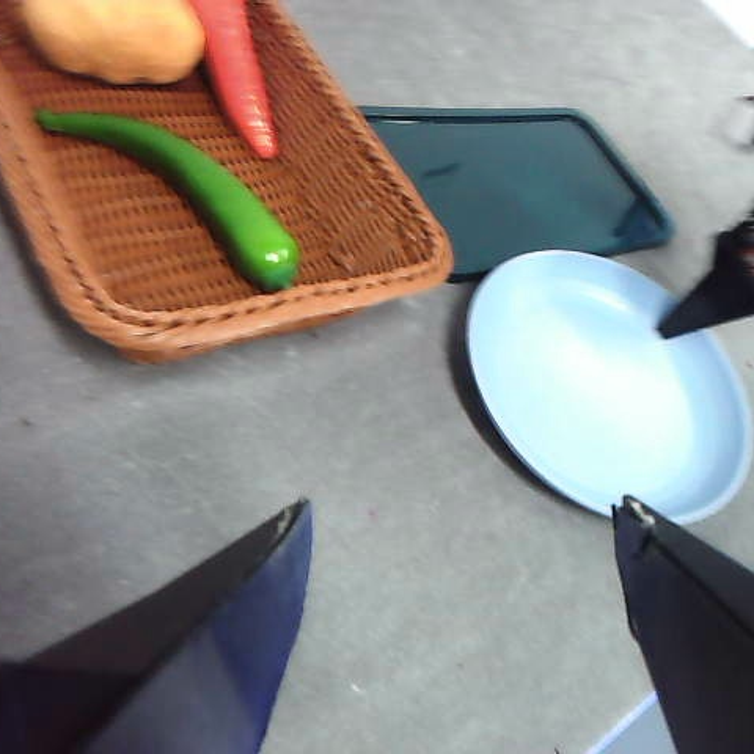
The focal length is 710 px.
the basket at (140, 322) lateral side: left
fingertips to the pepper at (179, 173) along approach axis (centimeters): 28.1
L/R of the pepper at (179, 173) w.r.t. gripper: left
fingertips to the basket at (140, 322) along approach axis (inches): 6.3
